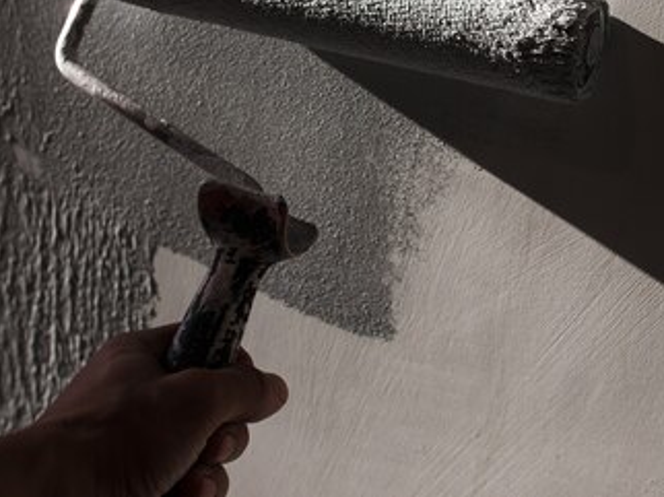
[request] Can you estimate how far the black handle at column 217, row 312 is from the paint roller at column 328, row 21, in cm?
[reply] roughly 15cm
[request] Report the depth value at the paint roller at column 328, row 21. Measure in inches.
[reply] roughly 37in
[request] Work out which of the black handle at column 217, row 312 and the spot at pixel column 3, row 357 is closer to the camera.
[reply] the black handle at column 217, row 312
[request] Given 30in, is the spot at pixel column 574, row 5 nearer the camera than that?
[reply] no
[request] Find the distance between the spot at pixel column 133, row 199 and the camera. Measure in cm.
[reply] roughly 109cm
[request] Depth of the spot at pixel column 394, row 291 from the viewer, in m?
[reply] roughly 1.04m
